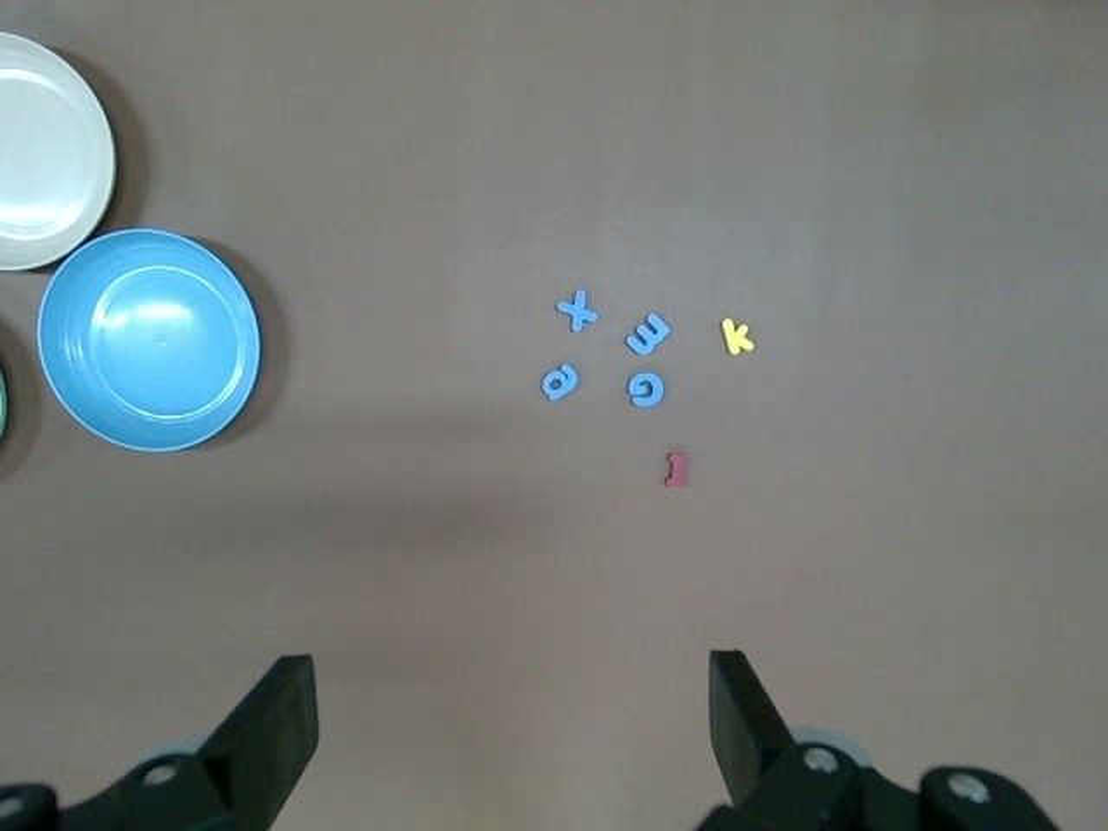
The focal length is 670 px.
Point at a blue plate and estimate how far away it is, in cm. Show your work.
Location: (149, 340)
Edge pixels: (38, 340), (260, 340)
Apparent size = 260 - 38 = 222 px
Actual size ~ 19.7 cm
Distance = focal length * actual size / apparent size = 670 * 19.7 / 222 = 59.5 cm
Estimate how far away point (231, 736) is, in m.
0.12
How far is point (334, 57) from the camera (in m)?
0.59
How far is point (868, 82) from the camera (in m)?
0.60
